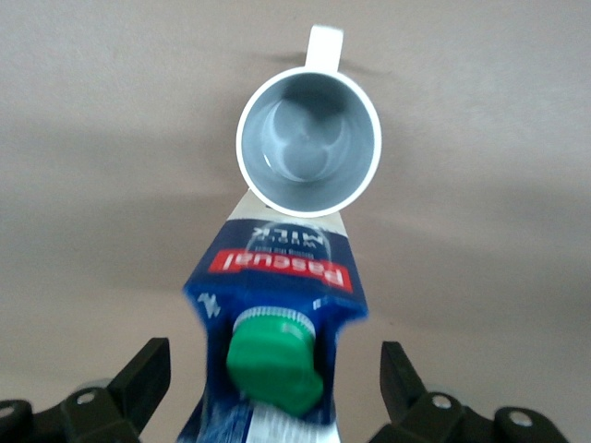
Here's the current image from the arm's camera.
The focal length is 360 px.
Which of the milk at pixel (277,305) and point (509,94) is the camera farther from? point (509,94)
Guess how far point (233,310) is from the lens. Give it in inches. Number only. 5.4
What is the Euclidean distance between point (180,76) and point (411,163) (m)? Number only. 0.199
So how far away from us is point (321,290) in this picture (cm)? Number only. 13.9
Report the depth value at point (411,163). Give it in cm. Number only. 29.7
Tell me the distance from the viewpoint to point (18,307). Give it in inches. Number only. 13.4
